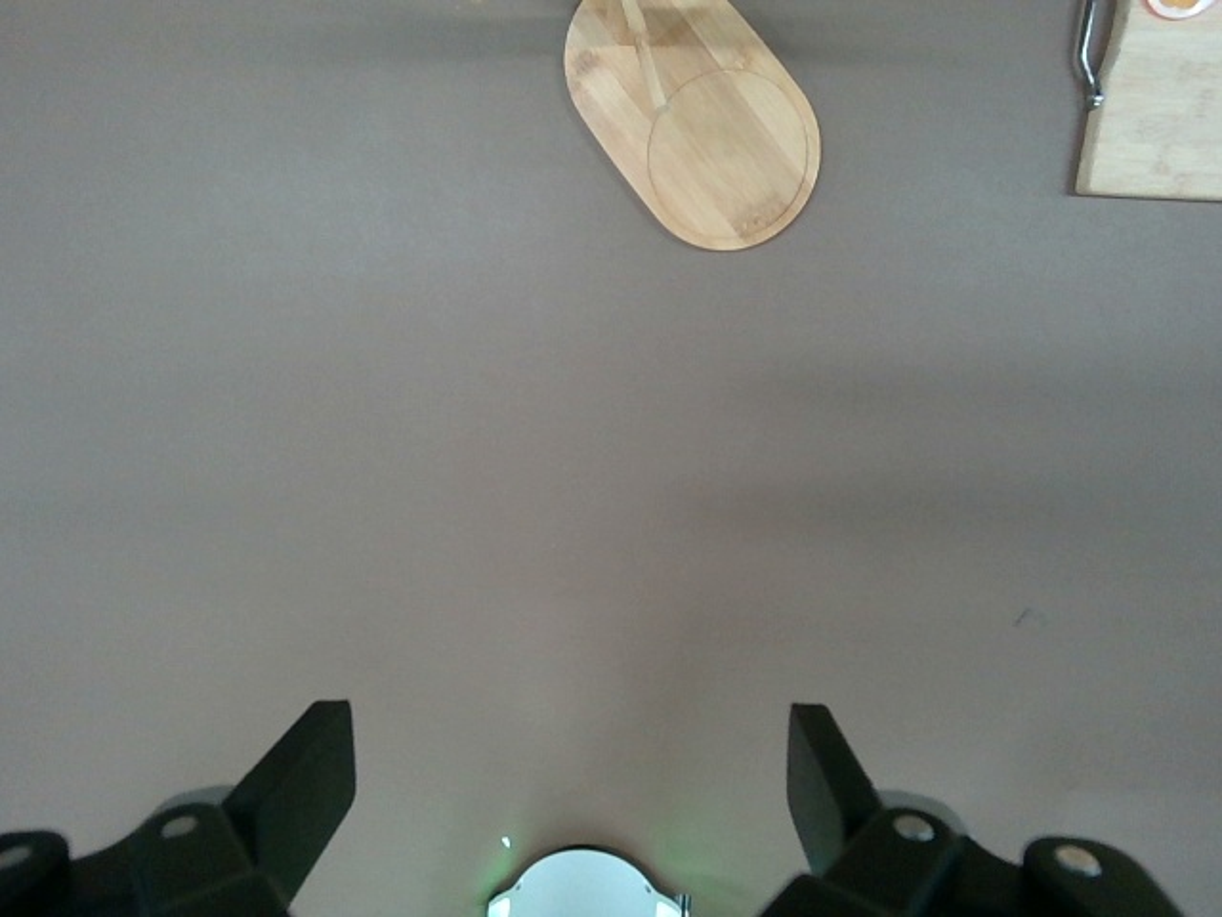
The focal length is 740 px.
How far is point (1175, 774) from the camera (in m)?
0.680
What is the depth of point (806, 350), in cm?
59.4
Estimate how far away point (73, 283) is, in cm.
59.3
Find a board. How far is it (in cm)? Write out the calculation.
Pixel: (701, 119)
Edge pixels: (616, 167), (768, 49)
Span in pixels = sqrt((768 - 616)^2 + (167 - 49)^2) = 192 px
True span: about 13.7 cm
Distance = focal length * true span / span in pixels = 740 * 13.7 / 192 = 52.8 cm
